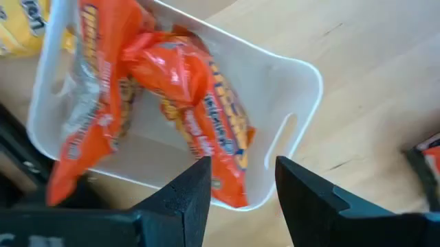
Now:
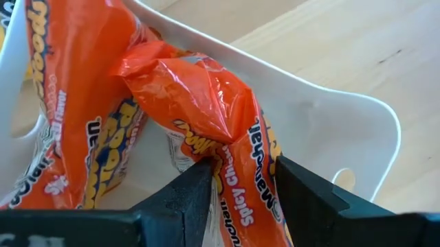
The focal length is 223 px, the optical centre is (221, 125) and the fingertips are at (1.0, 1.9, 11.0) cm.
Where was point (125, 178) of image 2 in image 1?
[130, 130]
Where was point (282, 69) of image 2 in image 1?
[247, 41]
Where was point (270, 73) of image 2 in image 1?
[239, 45]
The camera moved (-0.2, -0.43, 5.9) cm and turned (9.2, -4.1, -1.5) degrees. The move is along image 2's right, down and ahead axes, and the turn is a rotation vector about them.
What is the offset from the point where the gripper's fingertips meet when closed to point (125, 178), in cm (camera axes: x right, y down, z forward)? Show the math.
Match in image 1: (130, 130)
Lens distortion: small
Without the rotation = (130, 130) rotated by (-9.2, 4.1, 1.5) degrees = (146, 163)
Disparity in x = 146 - 125 = 21 px
Pixels from centre = 146 - 221 = -75 px
Depth = (focal length · move right - pixels from centre · move ahead) / disparity = (223 · (-0.2) - (-75) · 5.9) / 21 = (-44.6 - (-442.5)) / 21 = 397.9 / 21 = 18.9 cm
Right of the camera = (x - centre x) · depth / focal length = (125 - 221) · 18.9 / 223 = -8.1 cm
Down from the camera = (y - centre y) · depth / focal length = (178 - 125) · 18.9 / 223 = 4.5 cm
Offset = (right, down, depth) - fingertips = (-8.1, 4.5, 18.9) - (1.0, 1.9, 11.0) = (-9.1, 2.6, 7.9) cm
Between the fingers? no
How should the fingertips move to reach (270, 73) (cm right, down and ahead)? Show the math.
Match in image 1: (239, 45)
Lens distortion: small
Without the rotation = (239, 45) rotated by (-9.2, 4.1, 1.5) degrees = (256, 84)
Disparity in x = 256 - 270 = -14 px
Pixels from centre = 256 - 221 = 35 px
Depth = (focal length · move right - pixels from centre · move ahead) / disparity = (223 · (-0.2) - 35 · 5.9) / (-14) = (-44.6 - 206.5) / (-14) = -251.1 / (-14) = 17.9 cm
Right of the camera = (x - centre x) · depth / focal length = (270 - 221) · 17.9 / 223 = 3.9 cm
Down from the camera = (y - centre y) · depth / focal length = (73 - 125) · 17.9 / 223 = -4.2 cm
Offset = (right, down, depth) - fingertips = (3.9, -4.2, 17.9) - (1.0, 1.9, 11.0) = (2.9, -6.1, 6.9) cm
Between the fingers? no
